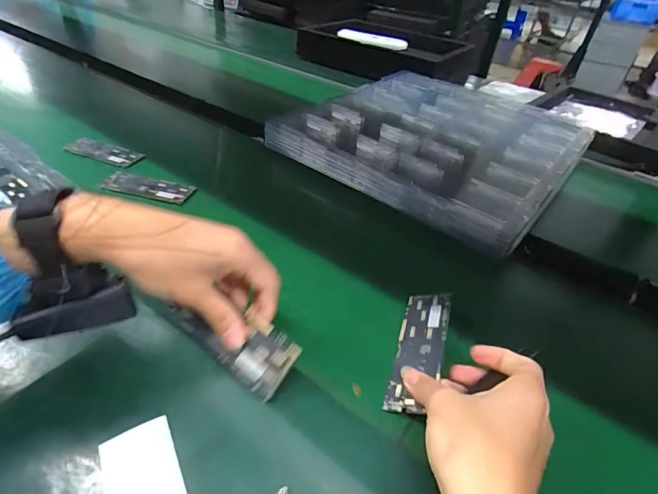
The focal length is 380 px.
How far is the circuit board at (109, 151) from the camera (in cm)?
61.2
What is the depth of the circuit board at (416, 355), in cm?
34.4
